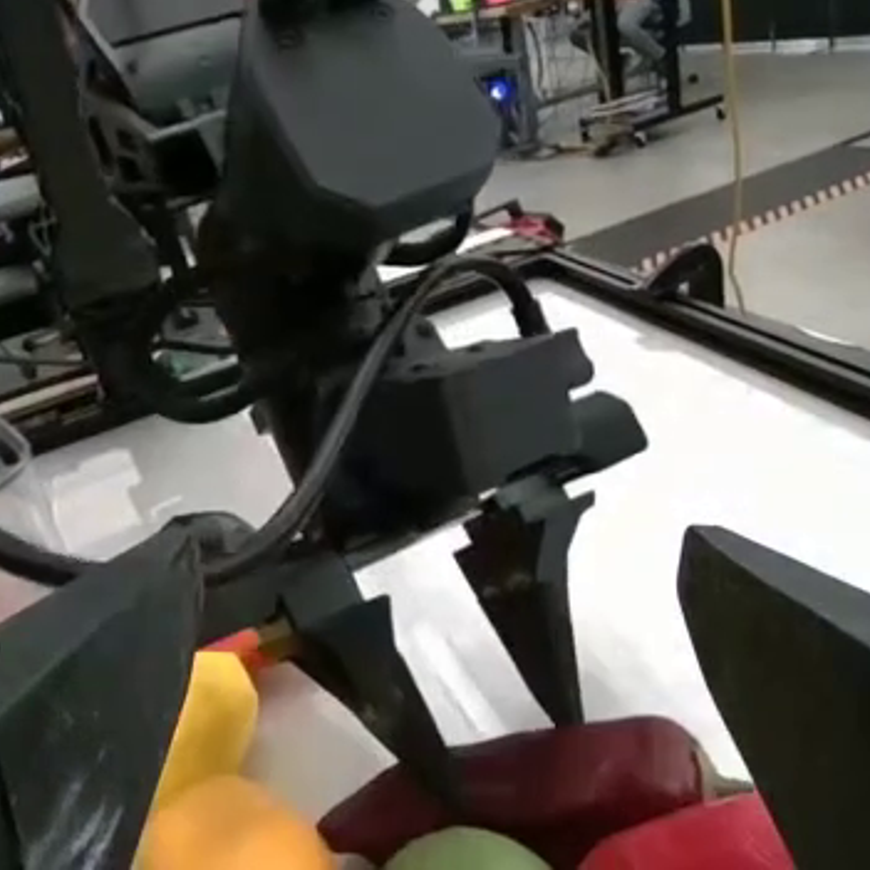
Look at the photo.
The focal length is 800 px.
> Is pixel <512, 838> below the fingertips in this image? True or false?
True.
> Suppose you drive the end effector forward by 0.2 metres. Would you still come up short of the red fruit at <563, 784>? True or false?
False.
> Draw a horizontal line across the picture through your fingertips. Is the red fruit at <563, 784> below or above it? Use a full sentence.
The red fruit at <563, 784> appears below the fingertips in the picture.
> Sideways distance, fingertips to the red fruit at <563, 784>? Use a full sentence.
The lateral move that lines the hand up with the red fruit at <563, 784> is 5.0 centimetres to the right.
